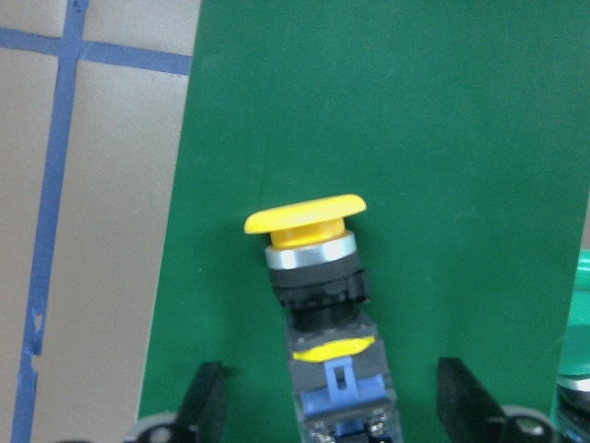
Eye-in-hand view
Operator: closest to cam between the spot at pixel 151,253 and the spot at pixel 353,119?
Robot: the spot at pixel 353,119
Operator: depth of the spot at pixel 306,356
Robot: 5.3 in
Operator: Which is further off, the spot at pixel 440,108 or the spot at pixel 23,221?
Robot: the spot at pixel 23,221
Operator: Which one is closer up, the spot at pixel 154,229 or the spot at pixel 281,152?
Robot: the spot at pixel 281,152
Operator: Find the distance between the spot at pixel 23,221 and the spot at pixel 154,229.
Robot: 2.6 in
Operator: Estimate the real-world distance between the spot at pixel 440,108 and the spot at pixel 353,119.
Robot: 1.2 in
